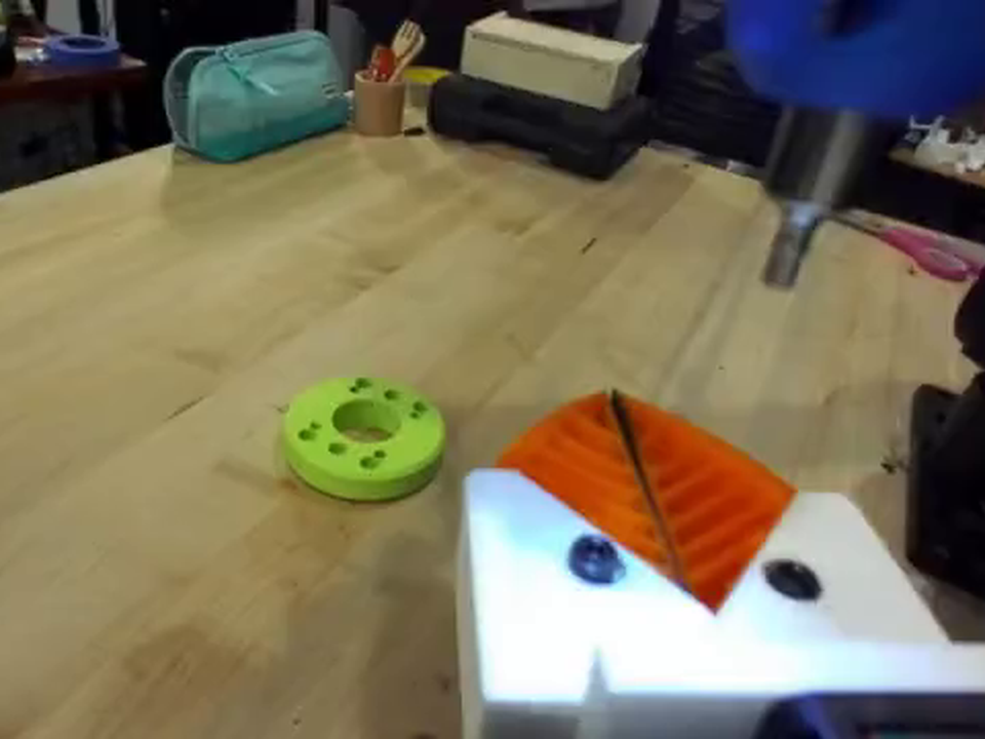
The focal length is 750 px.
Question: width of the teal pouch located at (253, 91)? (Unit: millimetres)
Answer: about 109 millimetres

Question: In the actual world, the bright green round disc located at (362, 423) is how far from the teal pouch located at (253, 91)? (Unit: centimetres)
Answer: about 44.9 centimetres

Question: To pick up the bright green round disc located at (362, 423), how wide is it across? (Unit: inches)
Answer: about 3.3 inches

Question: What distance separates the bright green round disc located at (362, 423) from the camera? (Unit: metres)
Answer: about 0.426 metres

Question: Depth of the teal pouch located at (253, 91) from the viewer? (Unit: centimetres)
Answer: about 72.8 centimetres

